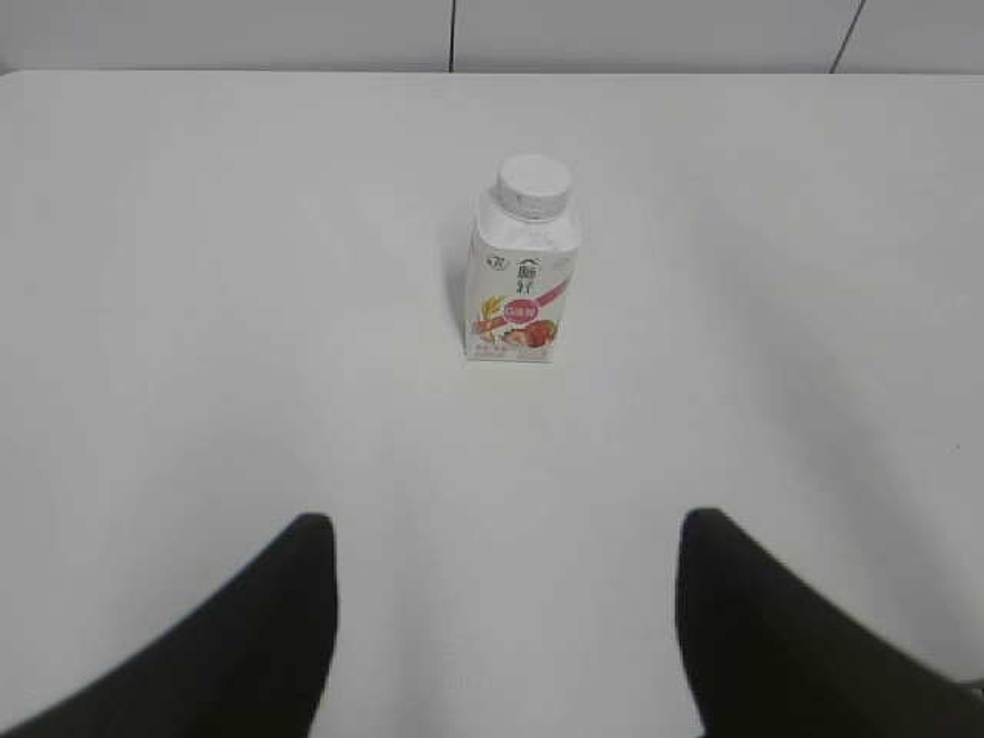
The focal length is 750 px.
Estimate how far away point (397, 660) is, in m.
0.343
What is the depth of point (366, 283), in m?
0.503
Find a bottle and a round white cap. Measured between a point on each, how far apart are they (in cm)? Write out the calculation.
Bottle: pixel (528, 229), depth ~ 40.3 cm
Round white cap: pixel (534, 183), depth ~ 39.7 cm
Offset across the image ~ 2.3 cm
Depth offset = 40.3 - 39.7 = 0.6 cm
Straight-line distance = sqrt(offset across the image**2 + depth offset**2) = sqrt(2.3**2 + 0.6**2) = 2.4 cm
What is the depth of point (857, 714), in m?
0.072
